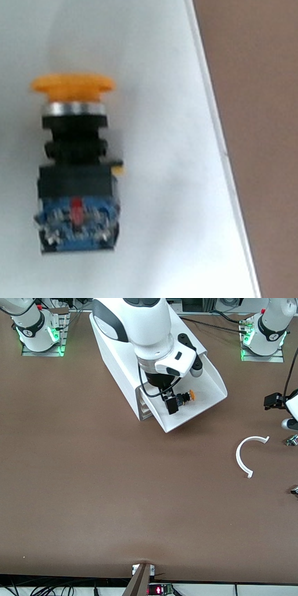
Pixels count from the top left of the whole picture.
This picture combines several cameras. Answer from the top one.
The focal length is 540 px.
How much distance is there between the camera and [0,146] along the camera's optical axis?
0.278m

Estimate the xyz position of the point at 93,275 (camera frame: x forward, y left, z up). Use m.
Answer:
(0.273, 0.027, -0.064)

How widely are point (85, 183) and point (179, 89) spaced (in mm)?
70

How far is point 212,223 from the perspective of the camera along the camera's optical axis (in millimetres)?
273

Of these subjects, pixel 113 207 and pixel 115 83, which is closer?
pixel 113 207

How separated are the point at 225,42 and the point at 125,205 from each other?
26.5 cm

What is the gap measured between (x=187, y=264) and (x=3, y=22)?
0.497 ft

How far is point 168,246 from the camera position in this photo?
0.895 feet

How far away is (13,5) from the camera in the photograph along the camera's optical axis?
284 mm

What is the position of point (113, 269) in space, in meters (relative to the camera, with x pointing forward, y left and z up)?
(0.273, 0.018, -0.061)

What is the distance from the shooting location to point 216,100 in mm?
489

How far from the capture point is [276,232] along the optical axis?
479 millimetres

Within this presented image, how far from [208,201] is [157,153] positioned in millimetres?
36

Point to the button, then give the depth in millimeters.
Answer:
(75, 178), 251 millimeters

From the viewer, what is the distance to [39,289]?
27.3cm

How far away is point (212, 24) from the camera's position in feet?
1.622
